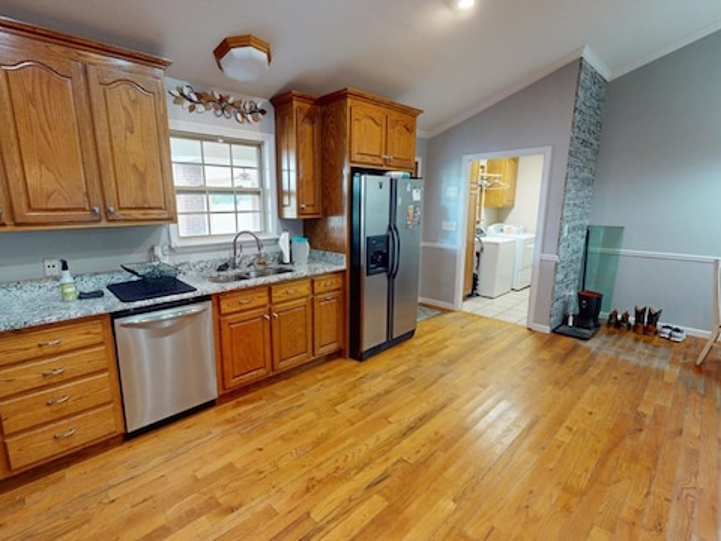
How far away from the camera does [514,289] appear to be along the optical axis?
5916 millimetres

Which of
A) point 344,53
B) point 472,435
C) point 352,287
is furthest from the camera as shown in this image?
point 352,287

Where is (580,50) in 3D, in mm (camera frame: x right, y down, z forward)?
(1977, -1992, 3443)

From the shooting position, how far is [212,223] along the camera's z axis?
2.98 m

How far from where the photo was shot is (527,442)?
7.45 feet

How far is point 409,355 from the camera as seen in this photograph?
3.44 metres

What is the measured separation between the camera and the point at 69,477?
1.84m

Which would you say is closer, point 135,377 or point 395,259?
point 135,377

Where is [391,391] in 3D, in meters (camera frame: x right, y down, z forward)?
(0.22, 0.92, 2.81)

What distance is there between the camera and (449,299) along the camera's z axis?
487cm

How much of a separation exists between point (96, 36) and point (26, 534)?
2.57 metres

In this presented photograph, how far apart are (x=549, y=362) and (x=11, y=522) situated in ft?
12.3

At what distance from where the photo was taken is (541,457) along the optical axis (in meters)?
2.14

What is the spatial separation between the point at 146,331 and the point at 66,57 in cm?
152

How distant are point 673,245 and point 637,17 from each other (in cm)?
227

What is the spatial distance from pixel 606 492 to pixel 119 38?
3.64 meters

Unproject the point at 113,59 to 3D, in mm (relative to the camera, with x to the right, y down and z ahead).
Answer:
(-1401, -1191, 1974)

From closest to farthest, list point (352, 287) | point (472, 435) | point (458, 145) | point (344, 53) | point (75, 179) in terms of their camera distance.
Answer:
point (75, 179)
point (472, 435)
point (344, 53)
point (352, 287)
point (458, 145)

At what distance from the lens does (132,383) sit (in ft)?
6.74

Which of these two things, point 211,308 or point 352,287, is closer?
point 211,308

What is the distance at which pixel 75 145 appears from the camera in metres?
1.90

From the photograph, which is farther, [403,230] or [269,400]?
[403,230]

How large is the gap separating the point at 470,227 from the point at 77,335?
440 cm
